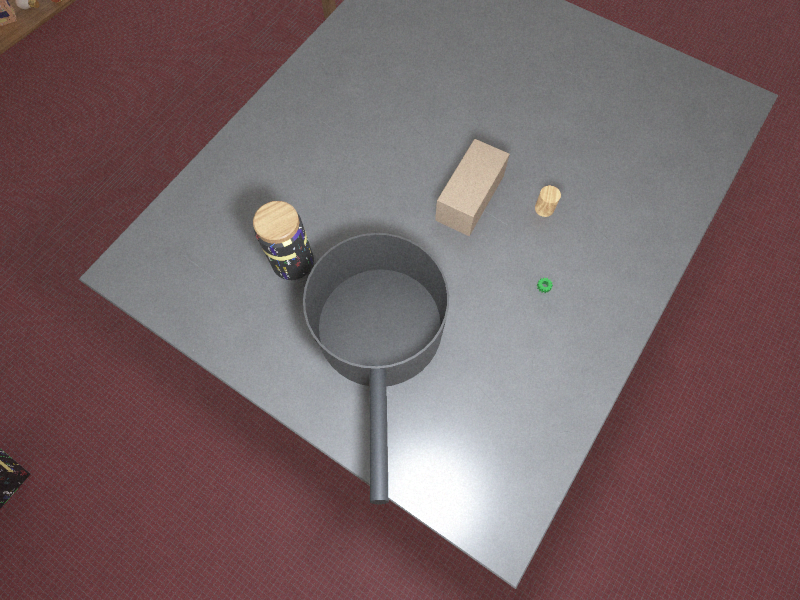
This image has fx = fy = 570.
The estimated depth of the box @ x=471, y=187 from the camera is 90.8 cm.
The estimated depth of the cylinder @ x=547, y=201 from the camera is 92.1 cm.
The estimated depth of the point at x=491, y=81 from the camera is 106.9 cm.
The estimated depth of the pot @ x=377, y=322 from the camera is 88.9 cm.
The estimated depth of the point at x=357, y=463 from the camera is 81.4 cm.
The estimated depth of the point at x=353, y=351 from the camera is 87.2 cm.
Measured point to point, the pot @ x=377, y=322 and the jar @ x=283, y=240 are 19.4 cm apart.
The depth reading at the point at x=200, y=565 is 144.6 cm.
